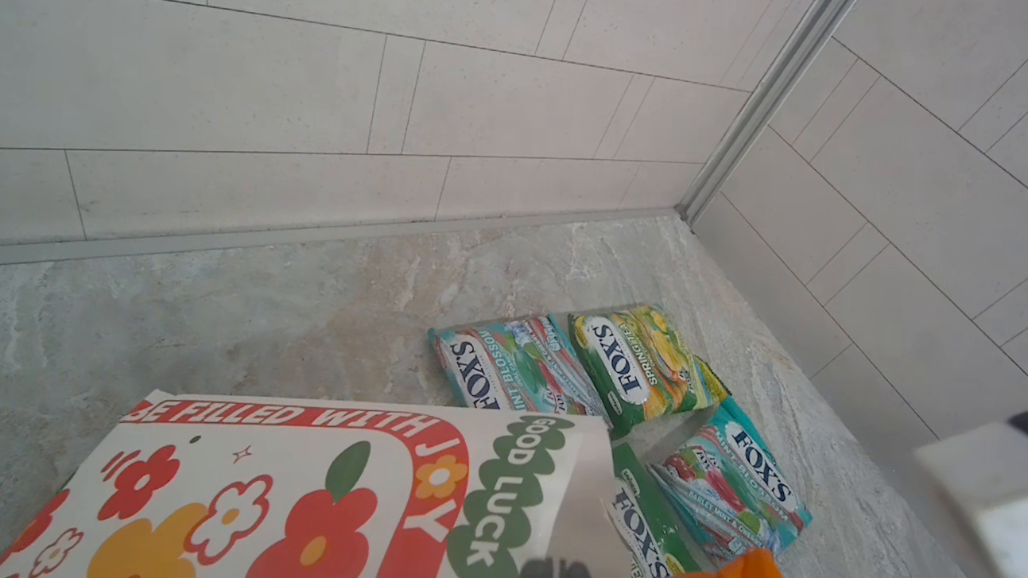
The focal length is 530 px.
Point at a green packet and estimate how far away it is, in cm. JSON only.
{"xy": [647, 374], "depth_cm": 58.6}
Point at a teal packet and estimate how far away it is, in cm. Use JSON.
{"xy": [738, 502], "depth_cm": 52.8}
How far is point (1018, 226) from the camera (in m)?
0.596
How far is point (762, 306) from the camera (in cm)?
85.7
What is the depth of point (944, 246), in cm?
65.2
